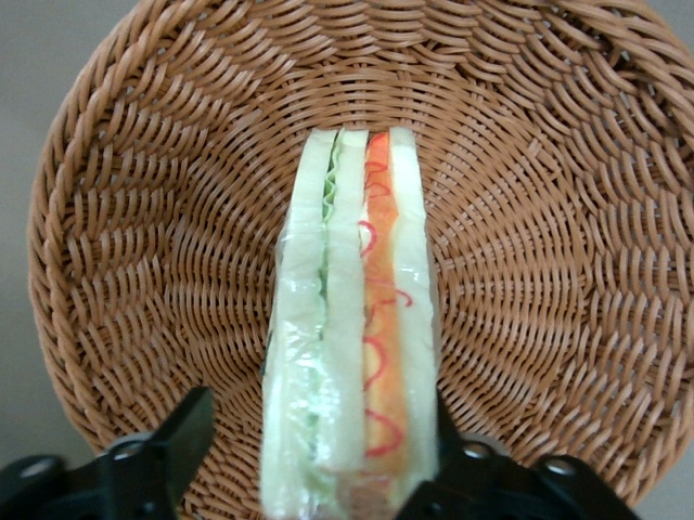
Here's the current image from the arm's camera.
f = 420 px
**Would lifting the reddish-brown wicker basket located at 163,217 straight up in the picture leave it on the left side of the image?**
yes

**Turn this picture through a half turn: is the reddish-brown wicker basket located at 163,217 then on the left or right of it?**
right

